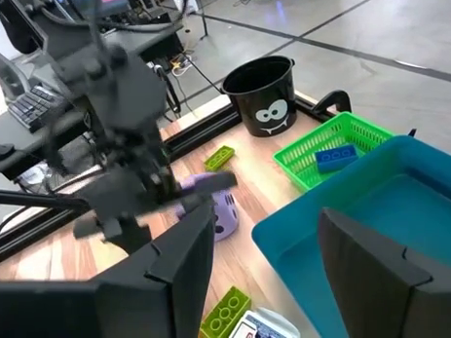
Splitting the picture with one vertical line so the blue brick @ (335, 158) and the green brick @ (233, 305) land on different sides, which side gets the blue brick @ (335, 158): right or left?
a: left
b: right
b
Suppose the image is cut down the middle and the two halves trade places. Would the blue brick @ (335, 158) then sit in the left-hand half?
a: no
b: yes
b
